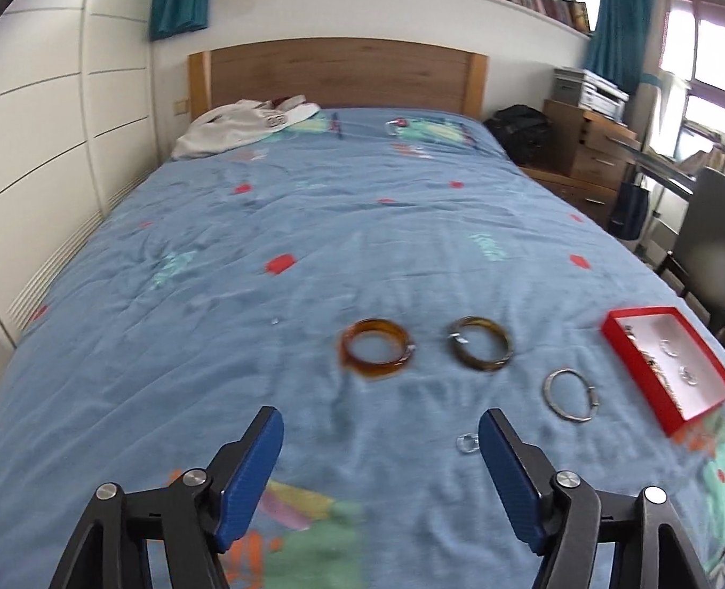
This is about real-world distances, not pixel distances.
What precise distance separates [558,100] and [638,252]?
42.61 inches

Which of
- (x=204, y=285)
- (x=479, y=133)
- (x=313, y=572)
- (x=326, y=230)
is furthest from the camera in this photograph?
(x=479, y=133)

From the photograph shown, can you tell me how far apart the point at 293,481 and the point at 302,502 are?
0.064 ft

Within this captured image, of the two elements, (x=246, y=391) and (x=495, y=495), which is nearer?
(x=495, y=495)

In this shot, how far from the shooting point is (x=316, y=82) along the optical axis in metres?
1.400

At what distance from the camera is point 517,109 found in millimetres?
1474

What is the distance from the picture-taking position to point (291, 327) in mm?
363

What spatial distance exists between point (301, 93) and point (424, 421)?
5.431ft

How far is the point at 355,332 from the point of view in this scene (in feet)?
1.174

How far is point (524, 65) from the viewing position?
1409 millimetres

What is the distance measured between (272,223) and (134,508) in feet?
1.809

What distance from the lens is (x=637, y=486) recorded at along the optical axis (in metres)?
0.197

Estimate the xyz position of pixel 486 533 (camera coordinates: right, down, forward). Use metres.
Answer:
(0.097, 0.188, 0.197)

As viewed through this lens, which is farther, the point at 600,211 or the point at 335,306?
the point at 600,211

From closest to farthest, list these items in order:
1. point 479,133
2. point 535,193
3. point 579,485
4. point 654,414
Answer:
point 579,485 → point 654,414 → point 535,193 → point 479,133

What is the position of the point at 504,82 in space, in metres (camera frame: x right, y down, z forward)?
(0.786, -1.251, 1.481)

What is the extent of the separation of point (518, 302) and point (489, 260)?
0.358 feet

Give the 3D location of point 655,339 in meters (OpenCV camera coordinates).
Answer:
(0.474, 0.059, 0.372)

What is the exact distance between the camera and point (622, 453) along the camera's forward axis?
230mm

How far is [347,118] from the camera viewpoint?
1.244 meters

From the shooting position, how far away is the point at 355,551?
187 millimetres

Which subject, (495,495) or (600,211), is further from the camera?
(600,211)

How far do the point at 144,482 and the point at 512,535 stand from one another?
0.322 m
